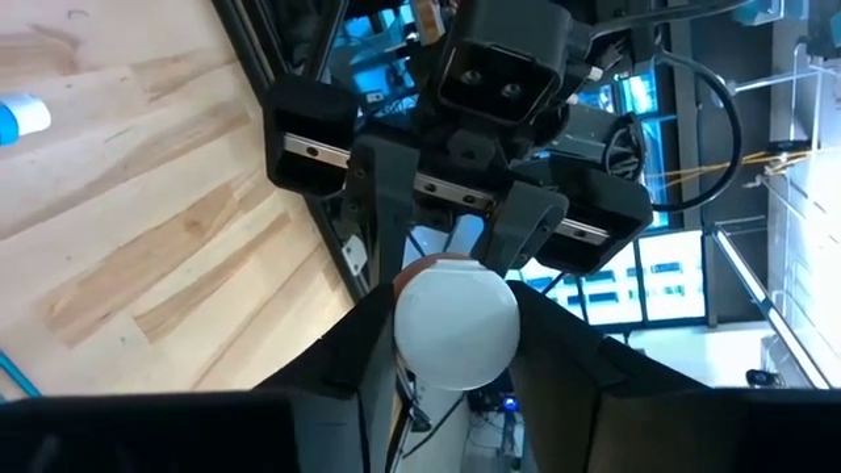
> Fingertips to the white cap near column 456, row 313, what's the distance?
0.019 m
